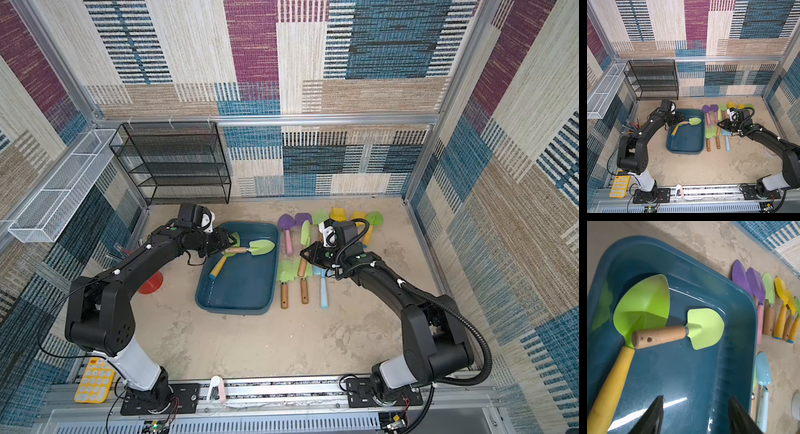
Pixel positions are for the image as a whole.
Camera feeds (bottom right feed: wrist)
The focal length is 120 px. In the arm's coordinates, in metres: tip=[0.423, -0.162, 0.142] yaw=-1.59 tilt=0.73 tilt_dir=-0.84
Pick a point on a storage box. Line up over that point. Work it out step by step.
Storage box: pixel (672, 377)
Spot straight below the gripper: (658, 358)
Gap right in the image ≈ 0.026 m
Gap up in the image ≈ -0.037 m
Image right, in the arm's axes = (cos(yaw), sin(yaw)) = (cos(-1.59), sin(-1.59)) = (-0.019, -1.000)
Image up, in the arm's axes = (-sin(yaw), cos(yaw)) = (1.000, -0.019)
Move = gap right × image right + gap up × image up = 0.026 × (-0.019, -1.000) + (-0.037) × (1.000, -0.019) = (-0.037, -0.025) m
New position = tip + move = (0.423, -0.162) + (-0.037, -0.025) = (0.386, -0.187) m
Length of the move = √((-0.037)² + (-0.025)²) = 0.045 m
Lined up already (within 0.02 m)? 0.045 ≥ 0.02, so no
